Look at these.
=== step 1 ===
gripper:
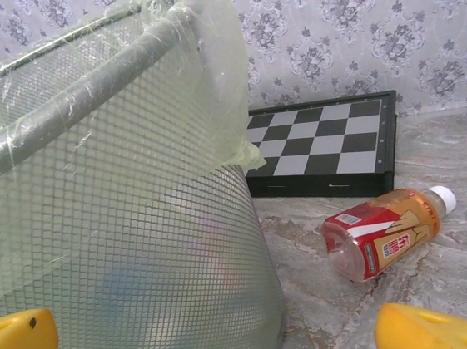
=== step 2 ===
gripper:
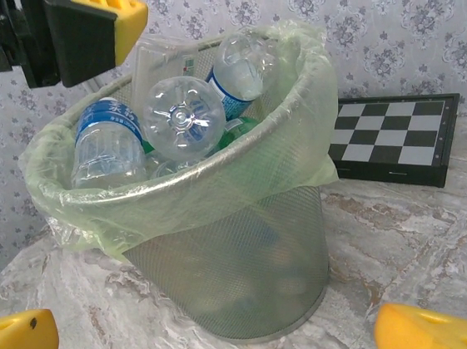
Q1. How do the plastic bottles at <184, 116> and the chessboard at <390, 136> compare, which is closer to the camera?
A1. the plastic bottles

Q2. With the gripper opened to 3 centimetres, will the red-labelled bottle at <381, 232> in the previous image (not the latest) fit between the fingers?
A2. no

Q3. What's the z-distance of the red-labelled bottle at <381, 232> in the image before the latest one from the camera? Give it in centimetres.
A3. 28.3 centimetres

